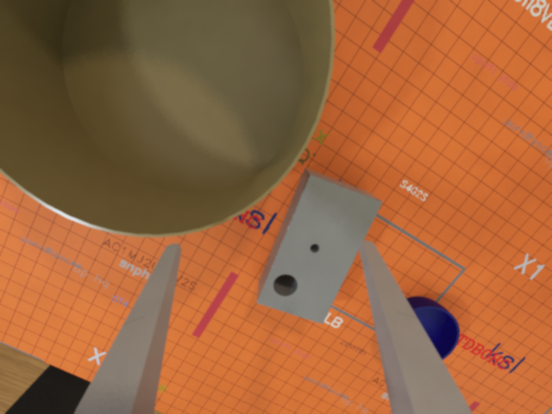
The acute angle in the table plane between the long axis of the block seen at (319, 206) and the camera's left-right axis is 69°.
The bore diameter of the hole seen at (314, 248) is 0.6 centimetres.
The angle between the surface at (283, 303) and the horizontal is 0°.
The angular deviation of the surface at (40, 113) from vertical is 3°.
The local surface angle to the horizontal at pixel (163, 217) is 89°.
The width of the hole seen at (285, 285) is 1.7 centimetres.
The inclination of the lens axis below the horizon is 74°.
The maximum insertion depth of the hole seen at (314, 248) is 1.1 centimetres.
